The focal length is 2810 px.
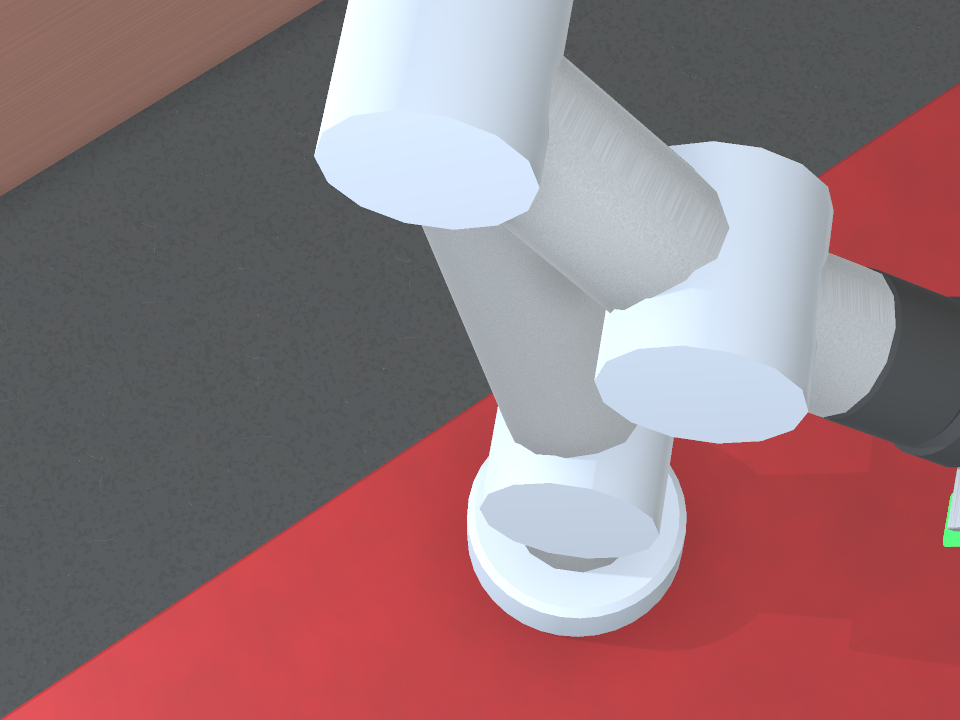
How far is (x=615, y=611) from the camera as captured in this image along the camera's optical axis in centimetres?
145.9

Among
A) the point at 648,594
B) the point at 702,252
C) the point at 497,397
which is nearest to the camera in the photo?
the point at 702,252

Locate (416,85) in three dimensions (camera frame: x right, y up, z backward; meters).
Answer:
(-0.024, 0.103, -1.054)

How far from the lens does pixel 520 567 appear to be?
1.47m

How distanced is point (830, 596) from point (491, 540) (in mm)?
185

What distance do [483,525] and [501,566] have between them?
0.03 meters

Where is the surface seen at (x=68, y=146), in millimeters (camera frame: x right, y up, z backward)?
(-393, 204, -2681)

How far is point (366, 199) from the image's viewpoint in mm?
1115

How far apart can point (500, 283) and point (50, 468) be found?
1.42 m

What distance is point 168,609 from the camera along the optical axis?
58.78 inches

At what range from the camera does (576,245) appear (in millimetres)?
1121

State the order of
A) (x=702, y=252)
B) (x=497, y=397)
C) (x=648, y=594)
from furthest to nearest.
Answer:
(x=648, y=594)
(x=497, y=397)
(x=702, y=252)

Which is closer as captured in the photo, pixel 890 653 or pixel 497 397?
pixel 497 397

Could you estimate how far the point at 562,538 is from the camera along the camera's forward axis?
54.75 inches

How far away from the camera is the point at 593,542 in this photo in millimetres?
1389

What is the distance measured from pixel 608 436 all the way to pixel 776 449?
0.738 ft

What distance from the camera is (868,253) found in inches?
62.53

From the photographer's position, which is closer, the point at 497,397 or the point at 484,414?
the point at 497,397

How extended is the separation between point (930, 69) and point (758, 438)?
5.329ft

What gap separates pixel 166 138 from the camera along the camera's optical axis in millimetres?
2706

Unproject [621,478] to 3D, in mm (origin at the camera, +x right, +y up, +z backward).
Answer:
(67, -56, -1340)

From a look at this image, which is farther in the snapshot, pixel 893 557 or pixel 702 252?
pixel 893 557

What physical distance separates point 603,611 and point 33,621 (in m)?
1.13
